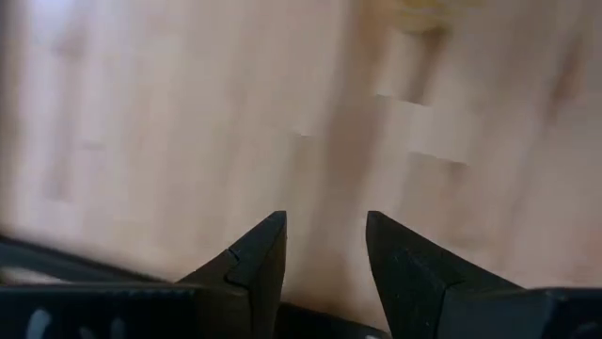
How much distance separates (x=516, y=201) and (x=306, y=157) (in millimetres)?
184

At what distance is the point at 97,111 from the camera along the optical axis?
28.7 cm

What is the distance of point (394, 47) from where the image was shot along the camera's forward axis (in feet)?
0.822

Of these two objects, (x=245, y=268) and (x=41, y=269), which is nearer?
(x=245, y=268)

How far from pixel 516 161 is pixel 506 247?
0.075 m

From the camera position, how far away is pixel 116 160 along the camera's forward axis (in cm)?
29.2

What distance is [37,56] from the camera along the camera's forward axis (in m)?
0.286

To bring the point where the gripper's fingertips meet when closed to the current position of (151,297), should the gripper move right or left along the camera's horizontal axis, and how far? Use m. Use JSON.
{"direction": "left", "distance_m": 0.027}

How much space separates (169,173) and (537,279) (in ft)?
1.132

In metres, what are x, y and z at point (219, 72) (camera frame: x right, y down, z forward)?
(-0.074, -0.088, 0.269)

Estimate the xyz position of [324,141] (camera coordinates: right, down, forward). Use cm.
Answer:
(1.9, -2.7, 26.7)

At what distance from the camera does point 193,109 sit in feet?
0.907

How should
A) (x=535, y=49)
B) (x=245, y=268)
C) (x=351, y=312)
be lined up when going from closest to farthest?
1. (x=245, y=268)
2. (x=535, y=49)
3. (x=351, y=312)

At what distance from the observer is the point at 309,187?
275mm

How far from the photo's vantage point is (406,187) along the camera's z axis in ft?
0.870

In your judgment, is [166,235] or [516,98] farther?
[166,235]

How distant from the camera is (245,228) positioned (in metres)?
0.287

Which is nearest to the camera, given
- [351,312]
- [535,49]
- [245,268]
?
[245,268]

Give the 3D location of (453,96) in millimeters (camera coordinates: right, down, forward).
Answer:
(124, -63, 251)

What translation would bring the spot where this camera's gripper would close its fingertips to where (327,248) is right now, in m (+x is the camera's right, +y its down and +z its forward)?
(0.012, 0.051, 0.171)

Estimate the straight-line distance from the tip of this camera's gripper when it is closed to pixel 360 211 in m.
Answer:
0.169

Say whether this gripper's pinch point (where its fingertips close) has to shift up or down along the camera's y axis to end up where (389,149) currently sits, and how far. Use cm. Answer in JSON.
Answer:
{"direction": "up", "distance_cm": 3.9}

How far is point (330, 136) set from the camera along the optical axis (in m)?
0.266

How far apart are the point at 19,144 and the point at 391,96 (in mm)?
363

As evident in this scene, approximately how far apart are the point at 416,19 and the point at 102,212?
0.340 metres

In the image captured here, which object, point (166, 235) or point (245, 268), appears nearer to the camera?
point (245, 268)

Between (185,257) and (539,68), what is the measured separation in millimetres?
351
